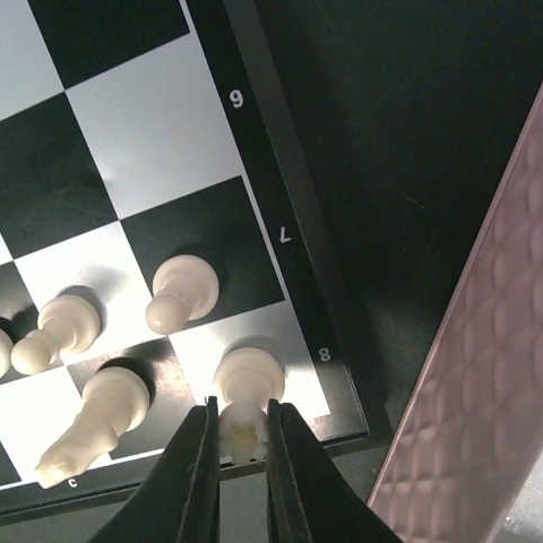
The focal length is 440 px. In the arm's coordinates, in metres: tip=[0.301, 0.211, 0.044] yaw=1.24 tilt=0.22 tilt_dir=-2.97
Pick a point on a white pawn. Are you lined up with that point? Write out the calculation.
White pawn: pixel (184, 287)
Spot straight below the gripper: (242, 426)
Gap right in the picture ≈ -0.013 m
Gap up in the picture ≈ 0.029 m
Picture right, in the arm's axes = (cos(yaw), sin(yaw)) = (cos(1.24), sin(1.24)) = (0.325, 0.946)
Picture up, in the arm's axes = (-sin(yaw), cos(yaw)) = (-0.946, 0.325)
Move = gap right · picture right + gap up · picture up = -0.013 · (0.325, 0.946) + 0.029 · (-0.946, 0.325) = (-0.032, -0.003) m
Target = tip + move = (0.301, 0.211) + (-0.032, -0.003) = (0.269, 0.208) m
Distance to move = √((-0.032)² + (-0.003)²) = 0.032 m
Lined up (within 0.02 m)? 0.032 ≥ 0.02, so no
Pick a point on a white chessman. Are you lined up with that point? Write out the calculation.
White chessman: pixel (114, 395)
Spot straight below the gripper: (242, 426)
Gap right in the picture ≈ -0.034 m
Gap up in the picture ≈ -0.001 m
Picture right, in the arm's axes = (cos(yaw), sin(yaw)) = (cos(1.24), sin(1.24)) = (0.325, 0.946)
Picture up, in the arm's axes = (-sin(yaw), cos(yaw)) = (-0.946, 0.325)
Move = gap right · picture right + gap up · picture up = -0.034 · (0.325, 0.946) + (-0.001) · (-0.946, 0.325) = (-0.010, -0.032) m
Target = tip + move = (0.301, 0.211) + (-0.010, -0.032) = (0.291, 0.179) m
Distance to move = √((-0.010)² + (-0.032)²) = 0.034 m
Lined up (within 0.02 m)? 0.034 ≥ 0.02, so no
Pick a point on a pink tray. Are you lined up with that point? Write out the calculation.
Pink tray: pixel (511, 353)
Spot straight below the gripper: (242, 426)
Gap right in the picture ≈ 0.053 m
Gap up in the picture ≈ 0.019 m
Picture right, in the arm's axes = (cos(yaw), sin(yaw)) = (cos(1.24), sin(1.24)) = (0.325, 0.946)
Picture up, in the arm's axes = (-sin(yaw), cos(yaw)) = (-0.946, 0.325)
Move = gap right · picture right + gap up · picture up = 0.053 · (0.325, 0.946) + 0.019 · (-0.946, 0.325) = (-0.001, 0.056) m
Target = tip + move = (0.301, 0.211) + (-0.001, 0.056) = (0.300, 0.267) m
Distance to move = √((-0.001)² + 0.056²) = 0.056 m
Lined up (within 0.02 m)? 0.056 ≥ 0.02, so no
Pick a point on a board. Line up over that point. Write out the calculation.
Board: pixel (65, 146)
Spot straight below the gripper: (242, 426)
Gap right in the picture ≈ -0.044 m
Gap up in the picture ≈ 0.059 m
Picture right, in the arm's axes = (cos(yaw), sin(yaw)) = (cos(1.24), sin(1.24)) = (0.325, 0.946)
Picture up, in the arm's axes = (-sin(yaw), cos(yaw)) = (-0.946, 0.325)
Move = gap right · picture right + gap up · picture up = -0.044 · (0.325, 0.946) + 0.059 · (-0.946, 0.325) = (-0.070, -0.022) m
Target = tip + move = (0.301, 0.211) + (-0.070, -0.022) = (0.231, 0.189) m
Distance to move = √((-0.070)² + (-0.022)²) = 0.073 m
Lined up already (within 0.02 m)? 0.073 ≥ 0.02, so no
